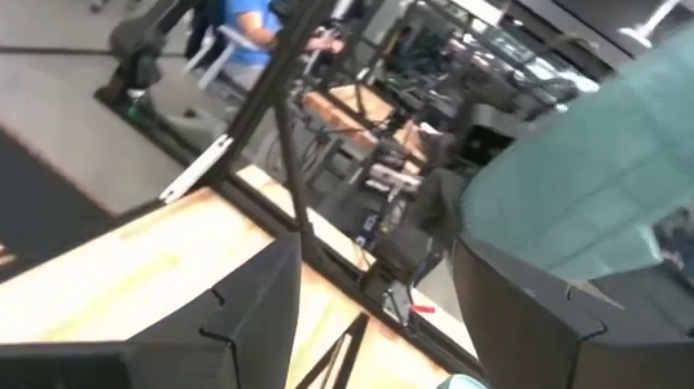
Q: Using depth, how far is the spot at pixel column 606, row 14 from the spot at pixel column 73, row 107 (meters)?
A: 4.460 meters
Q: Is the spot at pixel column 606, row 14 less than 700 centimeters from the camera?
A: yes
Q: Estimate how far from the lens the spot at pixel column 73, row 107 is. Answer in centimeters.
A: 221.8 centimeters
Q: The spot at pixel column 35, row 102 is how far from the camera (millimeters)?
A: 2077 millimeters
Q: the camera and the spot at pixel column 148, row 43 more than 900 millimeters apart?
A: no
